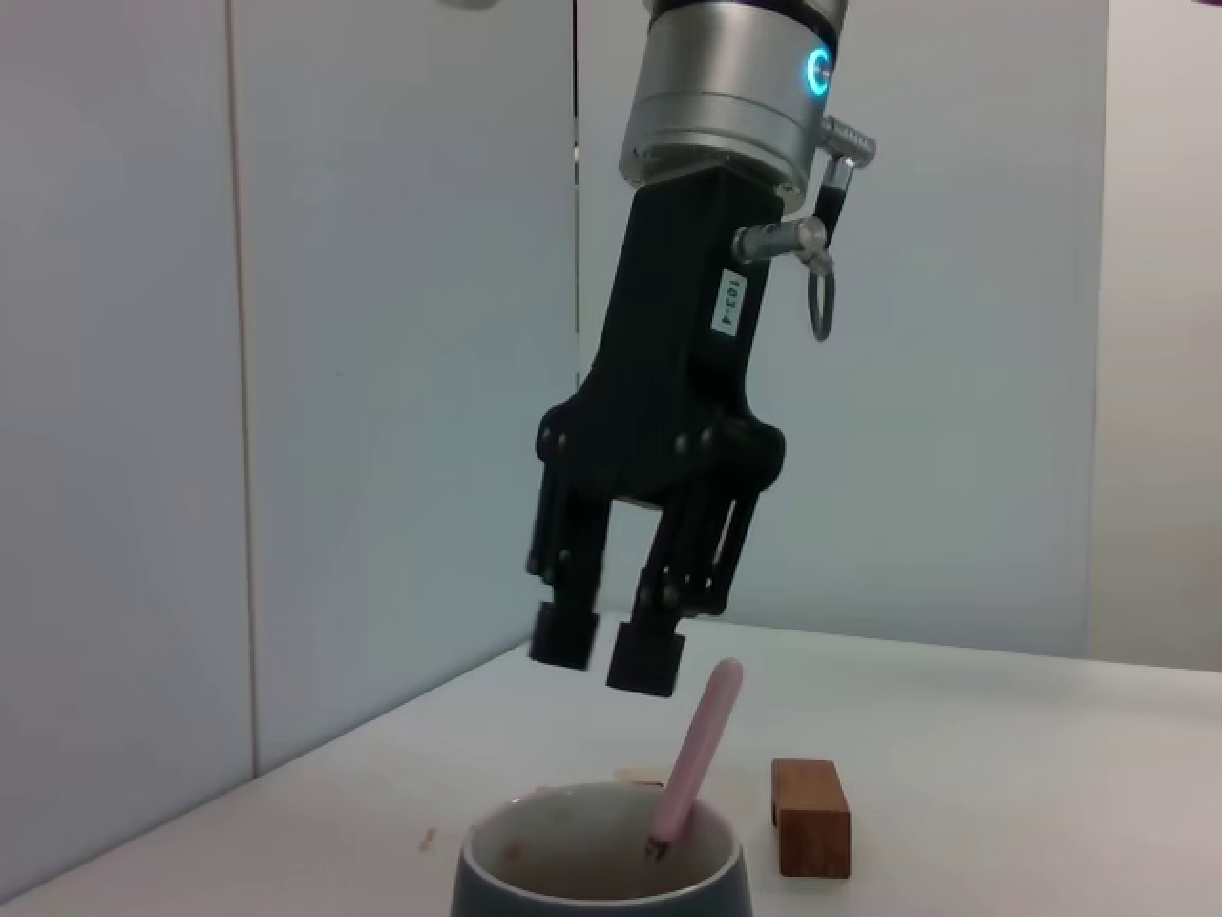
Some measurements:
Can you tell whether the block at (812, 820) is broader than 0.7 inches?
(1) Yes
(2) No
(1) Yes
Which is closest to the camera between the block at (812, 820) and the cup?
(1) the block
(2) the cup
(2) the cup
